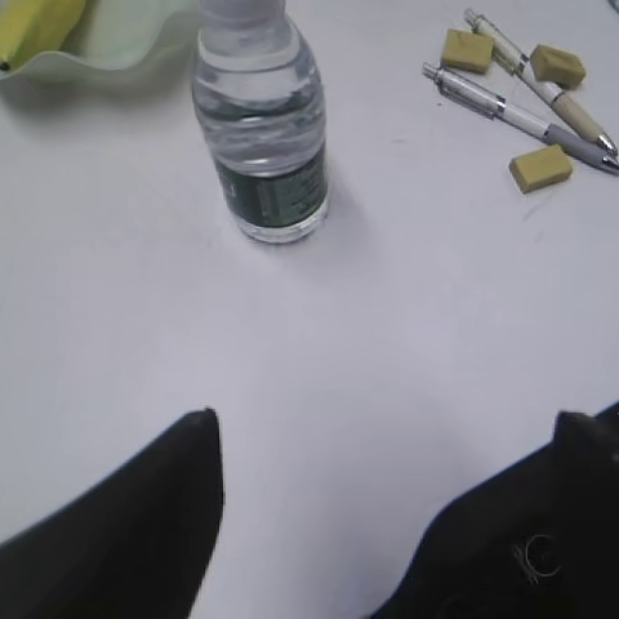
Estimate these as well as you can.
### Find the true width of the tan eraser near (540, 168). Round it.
2 cm.

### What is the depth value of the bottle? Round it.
26 cm.

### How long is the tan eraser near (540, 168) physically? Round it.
3 cm.

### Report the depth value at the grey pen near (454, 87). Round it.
42 cm.

